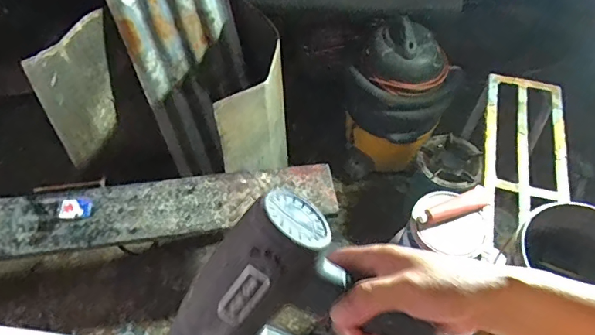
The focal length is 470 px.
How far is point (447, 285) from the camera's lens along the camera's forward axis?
0.333 metres

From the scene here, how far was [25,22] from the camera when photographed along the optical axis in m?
1.847

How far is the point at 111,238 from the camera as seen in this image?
1.248 meters

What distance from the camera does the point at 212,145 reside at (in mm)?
1662

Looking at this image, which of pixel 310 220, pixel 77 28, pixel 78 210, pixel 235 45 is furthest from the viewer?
pixel 235 45

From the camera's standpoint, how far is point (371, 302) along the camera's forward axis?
0.340 meters

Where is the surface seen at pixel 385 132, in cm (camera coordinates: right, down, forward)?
(30.9, -12.0, 159.6)

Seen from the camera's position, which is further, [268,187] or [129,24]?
[129,24]

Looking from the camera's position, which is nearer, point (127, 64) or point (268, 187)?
point (268, 187)

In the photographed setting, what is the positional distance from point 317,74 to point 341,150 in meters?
0.305

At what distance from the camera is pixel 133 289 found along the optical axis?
5.364ft

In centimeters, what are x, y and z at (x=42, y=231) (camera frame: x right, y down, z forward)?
(-63.9, 16.3, 124.9)

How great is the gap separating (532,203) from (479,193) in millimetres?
176

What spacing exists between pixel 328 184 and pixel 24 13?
4.370ft

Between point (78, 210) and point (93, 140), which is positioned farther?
point (93, 140)

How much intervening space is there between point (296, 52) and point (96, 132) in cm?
68.2

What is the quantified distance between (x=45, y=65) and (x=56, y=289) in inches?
29.68

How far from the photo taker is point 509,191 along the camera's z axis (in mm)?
1110

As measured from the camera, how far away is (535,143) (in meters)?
1.233

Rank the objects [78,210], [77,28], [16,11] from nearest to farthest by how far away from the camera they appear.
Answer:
[78,210] → [77,28] → [16,11]

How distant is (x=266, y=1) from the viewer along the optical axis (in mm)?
1488

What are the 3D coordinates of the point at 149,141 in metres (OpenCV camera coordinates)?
(-0.523, -0.090, 1.743)

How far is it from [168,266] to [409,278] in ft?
4.641
